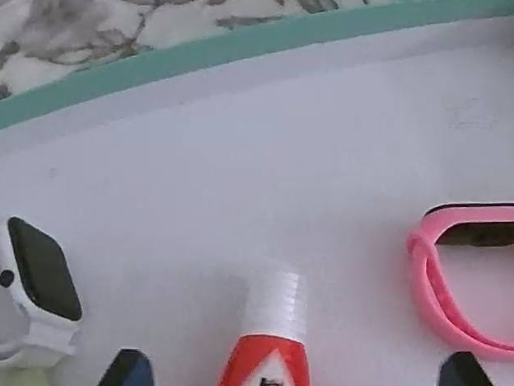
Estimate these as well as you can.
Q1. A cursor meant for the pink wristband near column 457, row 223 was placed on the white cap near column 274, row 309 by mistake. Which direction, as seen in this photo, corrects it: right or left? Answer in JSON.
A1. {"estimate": "right"}

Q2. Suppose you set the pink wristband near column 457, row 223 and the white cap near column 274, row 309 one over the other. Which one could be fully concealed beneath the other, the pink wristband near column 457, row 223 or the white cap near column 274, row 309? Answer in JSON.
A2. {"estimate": "the white cap"}

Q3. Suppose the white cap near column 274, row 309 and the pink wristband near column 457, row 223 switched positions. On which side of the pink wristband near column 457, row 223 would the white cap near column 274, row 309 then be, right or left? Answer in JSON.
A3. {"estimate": "right"}

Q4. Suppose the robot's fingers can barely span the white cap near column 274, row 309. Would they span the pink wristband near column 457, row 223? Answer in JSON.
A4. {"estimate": "no"}

